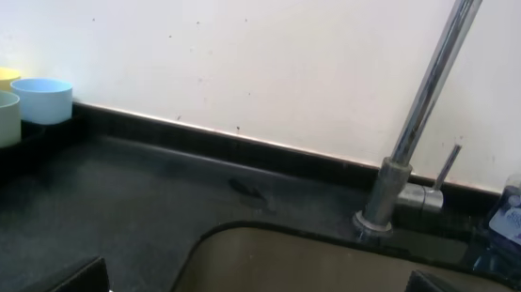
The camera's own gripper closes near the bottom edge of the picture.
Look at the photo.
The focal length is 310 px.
- Figure out the distance from the fingertips to the faucet. (in centimetres) Round it.
- 33 cm
